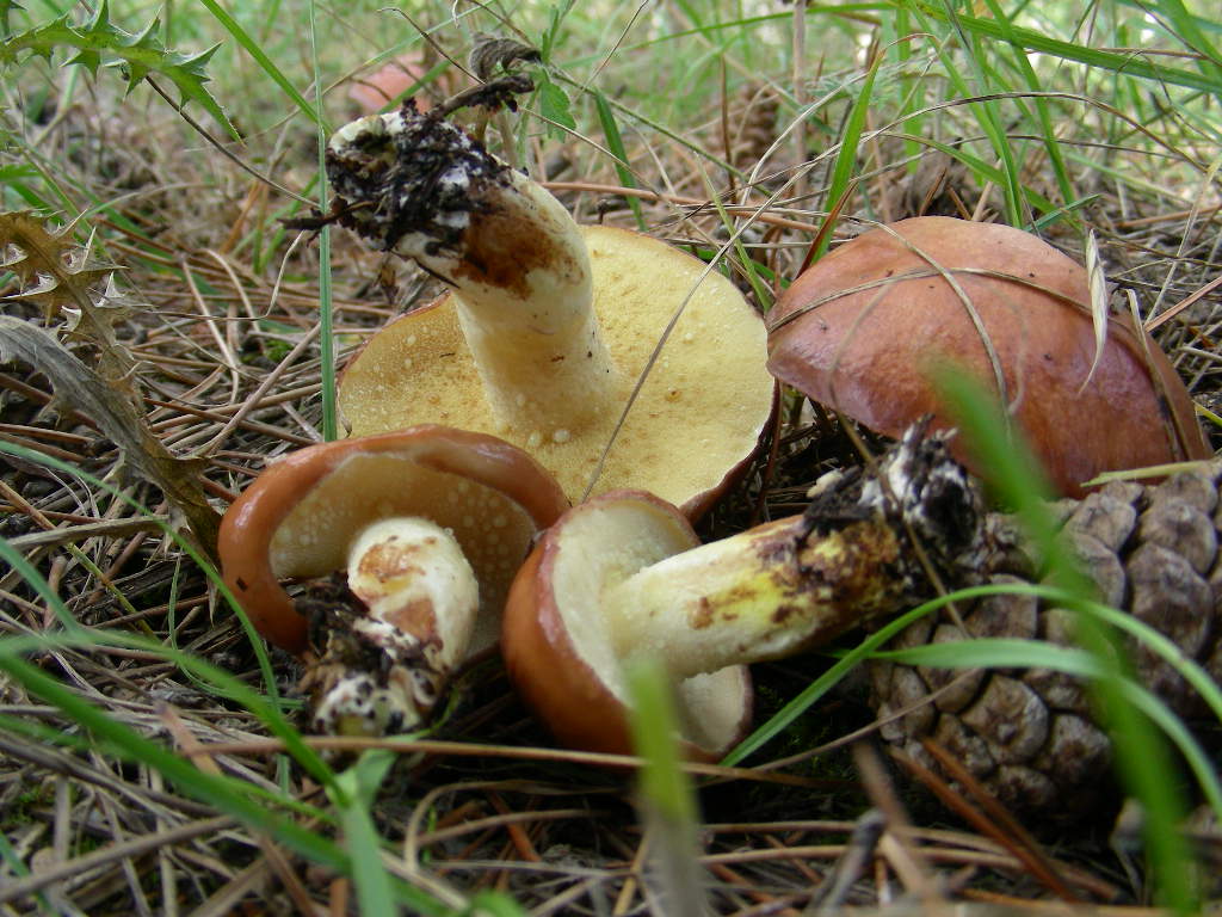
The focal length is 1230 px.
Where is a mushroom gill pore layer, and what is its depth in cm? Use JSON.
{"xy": [633, 318], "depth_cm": 27.3}
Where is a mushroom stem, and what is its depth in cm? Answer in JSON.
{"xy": [803, 567], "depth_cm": 20.1}
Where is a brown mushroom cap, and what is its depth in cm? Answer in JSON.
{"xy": [1025, 322], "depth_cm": 21.8}
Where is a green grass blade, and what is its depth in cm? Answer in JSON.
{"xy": [847, 154], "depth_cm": 26.2}
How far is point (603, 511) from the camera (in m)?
0.214
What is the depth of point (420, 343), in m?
0.269
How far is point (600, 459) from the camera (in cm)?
24.5
